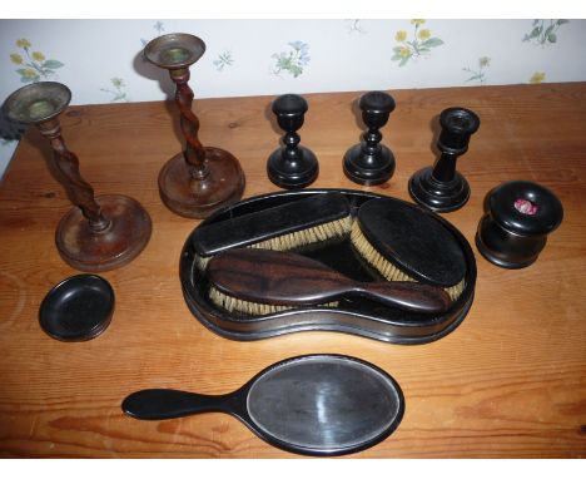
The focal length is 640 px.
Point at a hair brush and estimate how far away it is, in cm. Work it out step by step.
Position in the image: (303, 284)
Opposite edges: (208, 276), (448, 299)
Apparent size = √((448 − 208)² + (299 − 276)²) = 241 px
Real size ≈ 22.5 cm
Distance = focal length × real size / apparent size = 640 × 22.5 / 241 = 59.8 cm
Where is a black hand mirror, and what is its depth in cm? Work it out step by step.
Position in the image: (297, 405)
Opposite edges: (122, 405), (402, 405)
Apparent size = 402 − 122 = 280 px
Real size ≈ 24.8 cm
Distance = focal length × real size / apparent size = 640 × 24.8 / 280 = 56.7 cm
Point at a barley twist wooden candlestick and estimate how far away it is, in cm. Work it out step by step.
Position in the image: (92, 215)
Opposite edges: (26, 87), (122, 265)
Apparent size = √((122 − 26)² + (265 − 87)²) = 202 px
Real size ≈ 21.0 cm
Distance = focal length × real size / apparent size = 640 × 21.0 / 202 = 66.5 cm
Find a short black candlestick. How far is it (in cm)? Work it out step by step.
Position in the image: (443, 171)
Opposite edges: (433, 210), (463, 108)
Apparent size = √((463 − 433)² + (210 − 108)²) = 106 px
Real size ≈ 11.5 cm
Distance = focal length × real size / apparent size = 640 × 11.5 / 106 = 69.4 cm
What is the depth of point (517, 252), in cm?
62.8
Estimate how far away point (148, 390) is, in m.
0.572
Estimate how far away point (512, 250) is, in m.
0.628
